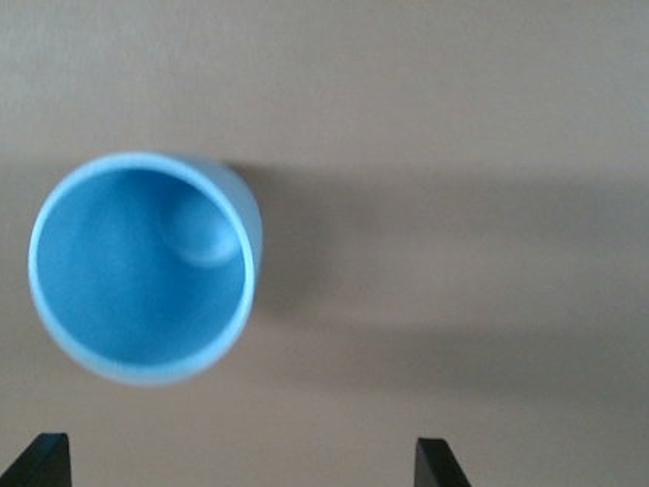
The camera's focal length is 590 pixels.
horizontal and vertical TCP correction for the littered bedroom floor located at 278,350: not visible
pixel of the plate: not in frame
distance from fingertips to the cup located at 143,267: 134mm
